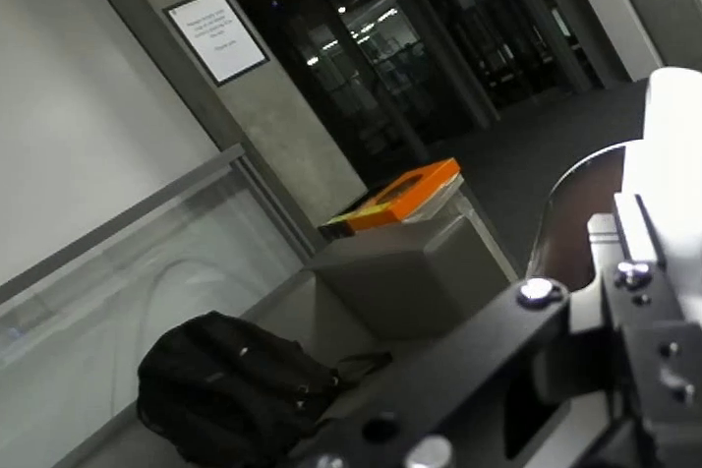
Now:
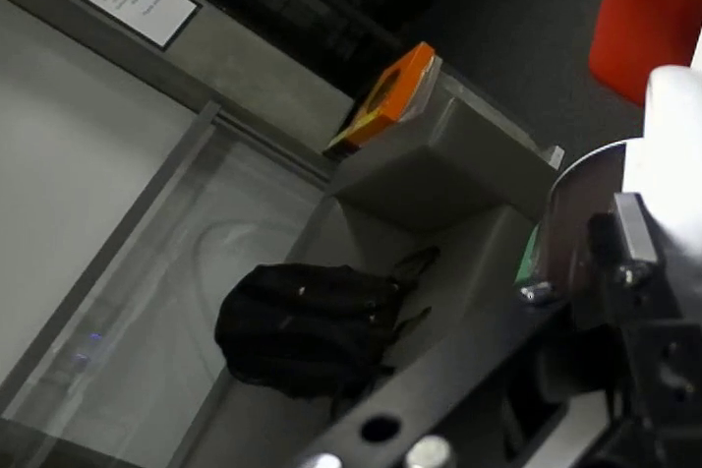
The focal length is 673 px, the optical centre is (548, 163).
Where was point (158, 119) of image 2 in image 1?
[184, 144]
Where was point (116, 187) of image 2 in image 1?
[114, 191]
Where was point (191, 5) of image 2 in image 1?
[260, 56]
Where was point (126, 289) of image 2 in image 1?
[74, 292]
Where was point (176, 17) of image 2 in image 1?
[243, 61]
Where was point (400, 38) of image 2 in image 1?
[429, 152]
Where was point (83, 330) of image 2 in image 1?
[13, 318]
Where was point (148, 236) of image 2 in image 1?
[121, 248]
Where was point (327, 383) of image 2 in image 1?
[226, 458]
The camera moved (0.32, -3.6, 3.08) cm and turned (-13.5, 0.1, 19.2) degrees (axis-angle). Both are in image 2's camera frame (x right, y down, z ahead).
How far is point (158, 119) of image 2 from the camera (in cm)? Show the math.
Same point in image 1: (184, 144)
Lens distortion: small
With the camera's turn undone = (184, 144) rotated by (13.5, -0.1, -19.2) degrees = (165, 110)
Parallax in y = 110 - 119 = -9 px, too small to triangulate
Estimated depth ≈ 240.6 cm
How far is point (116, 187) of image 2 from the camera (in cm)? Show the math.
Same point in image 1: (114, 191)
Lens distortion: small
With the camera's turn undone = (114, 191) rotated by (13.5, -0.1, -19.2) degrees = (122, 176)
Parallax in y = 176 - 187 = -11 px
Pixels from centre = 176 - 163 = 13 px
Depth = (focal length · move down - pixels from centre · move ahead) / parallax = (673 · (-3.6) - 13 · 3.08) / (-11) = (-2422.8 - 40.04) / (-11) = -2462.84 / (-11) = 223.9 cm
